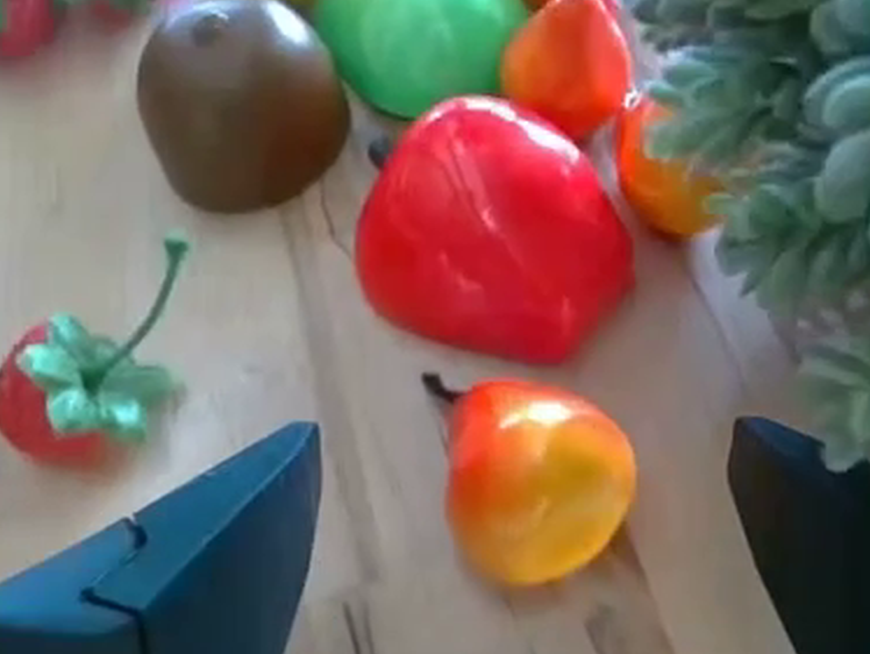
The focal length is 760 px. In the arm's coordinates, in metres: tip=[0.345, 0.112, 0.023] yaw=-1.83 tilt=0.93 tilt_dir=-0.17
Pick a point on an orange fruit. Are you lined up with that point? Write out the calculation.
Orange fruit: at (538, 482)
Spot straight below the gripper: (543, 459)
Error right in the picture ≈ -0.001 m
Error up in the picture ≈ -0.003 m
Picture right, in the arm's axes = (cos(yaw), sin(yaw)) = (cos(-1.83), sin(-1.83)) = (-0.256, -0.967)
Picture up, in the arm's axes = (-sin(yaw), cos(yaw)) = (0.967, -0.256)
Move = error right × picture right + error up × picture up = -0.001 × (-0.256, -0.967) + (-0.003) × (0.967, -0.256) = (-0.003, 0.002) m
Goal = tip + move = (0.345, 0.112) + (-0.003, 0.002) = (0.342, 0.114) m
Distance to move = √((-0.003)² + 0.002²) = 0.004 m
Lined up (within 0.02 m)? 0.004 < 0.02, so yes
